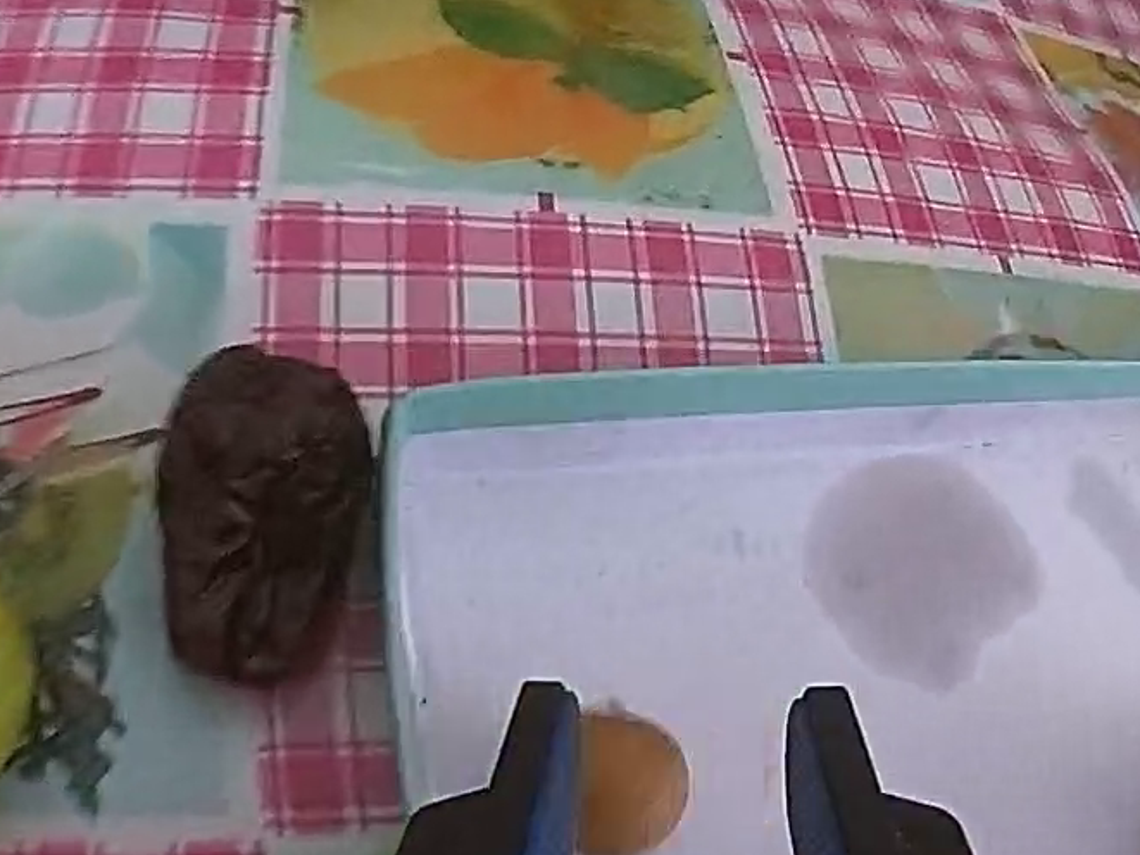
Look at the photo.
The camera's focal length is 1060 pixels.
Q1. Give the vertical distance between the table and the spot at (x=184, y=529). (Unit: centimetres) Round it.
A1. It's 2 cm up.

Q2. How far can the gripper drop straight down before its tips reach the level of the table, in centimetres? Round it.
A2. The drop is 6 cm.

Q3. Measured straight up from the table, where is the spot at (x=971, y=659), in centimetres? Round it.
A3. It's 0 cm up.

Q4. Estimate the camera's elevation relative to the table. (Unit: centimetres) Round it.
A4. The camera is at 18 cm.

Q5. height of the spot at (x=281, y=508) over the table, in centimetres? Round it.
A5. It's 2 cm up.

